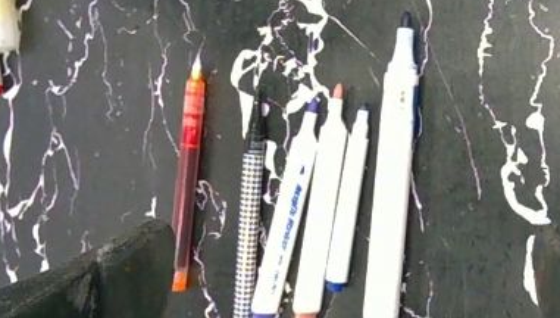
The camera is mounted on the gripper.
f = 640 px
(1) In this picture, how far from the camera is the point at (360, 96)? (in metres)
Solution: 0.290 meters
(2) Can you estimate how far the white marker at (285, 221) is from the point at (71, 9)? (in metres)
Solution: 0.199 meters
(3) Camera distance of the point at (71, 9)? (in metres)
Solution: 0.403 meters
(4) From where this photo was taken, how far away is the white marker at (285, 221)? (in metres)
Solution: 0.304 meters
(5) From where the camera sits, does the point at (74, 255) lie nearer than the point at (97, 290)?
Solution: no
(6) How far does the point at (356, 36) lie from the point of view of this shot? (in metres)
Solution: 0.291 meters
(7) Is the distance from the camera to the point at (18, 15) smaller than the distance from the camera to the point at (159, 131)?
Solution: no
